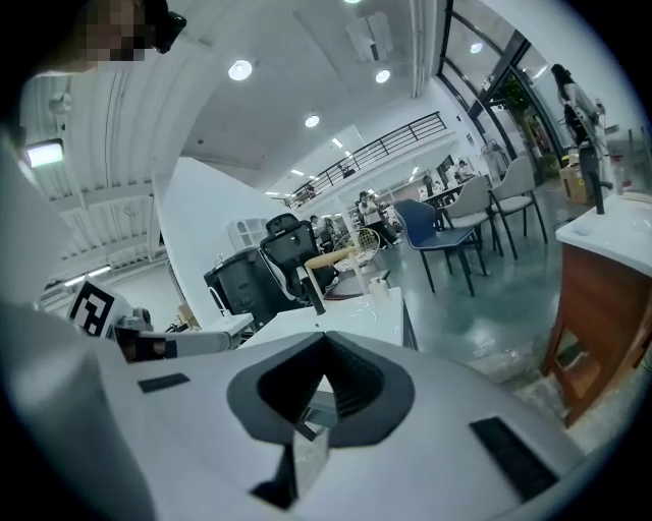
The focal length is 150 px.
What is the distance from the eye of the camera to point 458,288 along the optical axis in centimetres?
99.9

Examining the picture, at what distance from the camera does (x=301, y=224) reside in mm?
1310

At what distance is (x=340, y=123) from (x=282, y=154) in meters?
2.629

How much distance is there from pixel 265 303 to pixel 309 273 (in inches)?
33.54

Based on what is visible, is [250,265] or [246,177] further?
[246,177]

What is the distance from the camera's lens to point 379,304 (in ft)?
1.691

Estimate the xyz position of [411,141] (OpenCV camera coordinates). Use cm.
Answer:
(301.2, -410.0, 427.2)

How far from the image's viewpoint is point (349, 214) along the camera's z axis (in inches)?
229.93

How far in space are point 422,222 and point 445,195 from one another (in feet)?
2.135

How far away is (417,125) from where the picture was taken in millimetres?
3878

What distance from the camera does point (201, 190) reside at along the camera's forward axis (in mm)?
2355

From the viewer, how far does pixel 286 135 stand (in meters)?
4.800

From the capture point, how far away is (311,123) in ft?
13.785

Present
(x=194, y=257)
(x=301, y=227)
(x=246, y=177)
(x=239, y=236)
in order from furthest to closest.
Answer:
(x=246, y=177) > (x=239, y=236) > (x=194, y=257) > (x=301, y=227)

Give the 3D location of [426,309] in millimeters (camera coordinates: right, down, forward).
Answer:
(755, 392, 1006)

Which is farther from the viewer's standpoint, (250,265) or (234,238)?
(234,238)

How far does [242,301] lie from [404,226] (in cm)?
172.0

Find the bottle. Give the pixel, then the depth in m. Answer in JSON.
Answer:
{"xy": [379, 287], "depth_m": 0.507}
